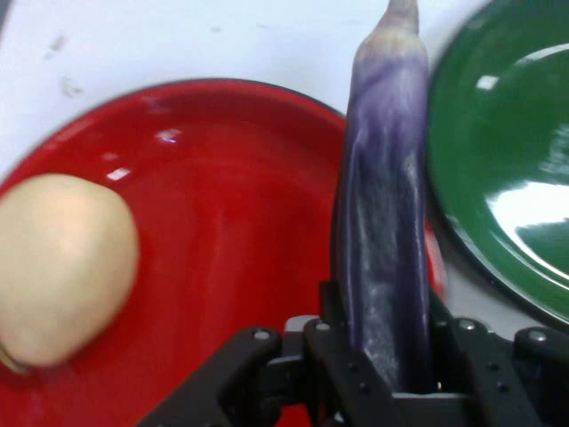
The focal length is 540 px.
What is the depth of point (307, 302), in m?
0.287
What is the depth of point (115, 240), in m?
0.259
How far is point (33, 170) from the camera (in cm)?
29.0
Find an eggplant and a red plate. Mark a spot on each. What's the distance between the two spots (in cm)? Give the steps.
Eggplant: pixel (383, 223), depth ≈ 16.3 cm
Red plate: pixel (222, 239), depth ≈ 30.1 cm
Gap across the image ≈ 6.6 cm
Depth gap = 30.1 − 16.3 = 13.8 cm
Total distance = √(gap across the image² + depth gap²) = √(6.6² + 13.8²) = 15.3 cm
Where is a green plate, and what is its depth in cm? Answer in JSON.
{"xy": [506, 169], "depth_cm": 29.9}
